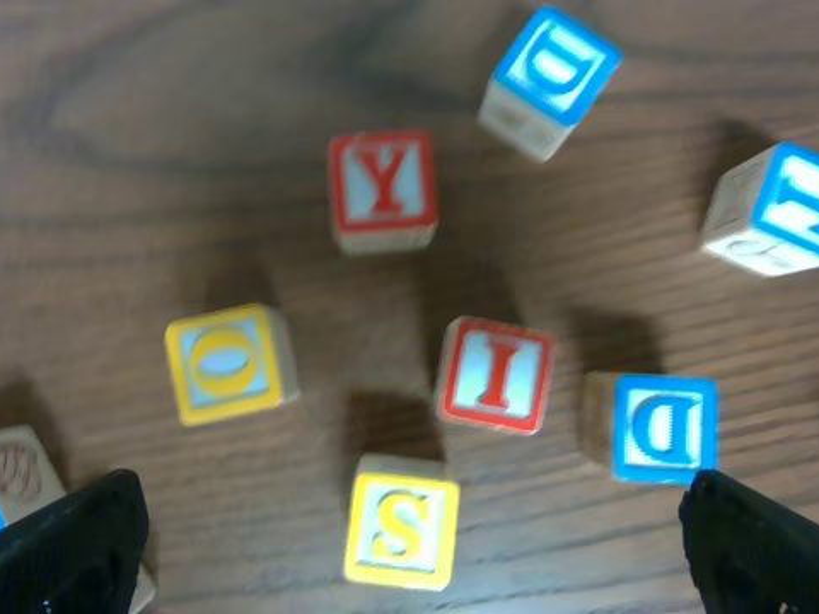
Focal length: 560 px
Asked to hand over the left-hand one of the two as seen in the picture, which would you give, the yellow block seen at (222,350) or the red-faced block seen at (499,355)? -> The yellow block.
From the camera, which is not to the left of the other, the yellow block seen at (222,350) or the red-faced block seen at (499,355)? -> The red-faced block.
